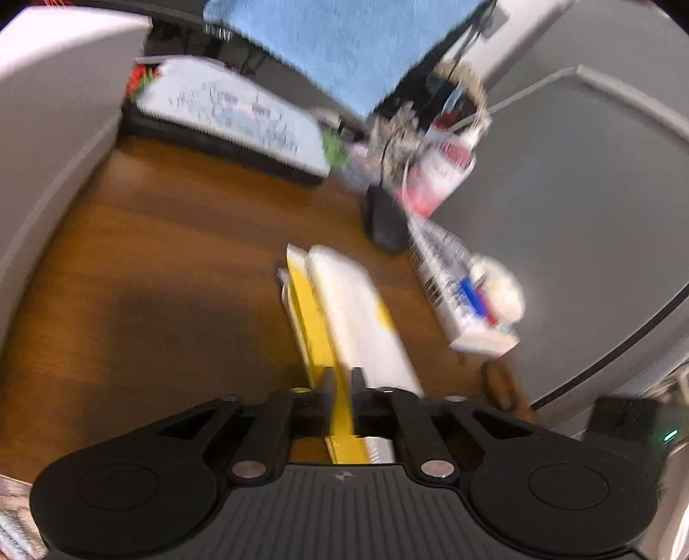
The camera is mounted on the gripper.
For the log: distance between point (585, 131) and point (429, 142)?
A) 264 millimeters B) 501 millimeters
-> A
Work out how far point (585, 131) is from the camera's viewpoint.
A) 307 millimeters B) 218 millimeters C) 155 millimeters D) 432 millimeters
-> A
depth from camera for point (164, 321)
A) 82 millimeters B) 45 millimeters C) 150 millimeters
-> C
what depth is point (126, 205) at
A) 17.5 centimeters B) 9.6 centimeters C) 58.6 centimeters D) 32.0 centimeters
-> A
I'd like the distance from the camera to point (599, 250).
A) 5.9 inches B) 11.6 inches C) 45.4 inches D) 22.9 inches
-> B
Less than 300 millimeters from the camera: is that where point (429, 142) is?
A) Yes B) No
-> B
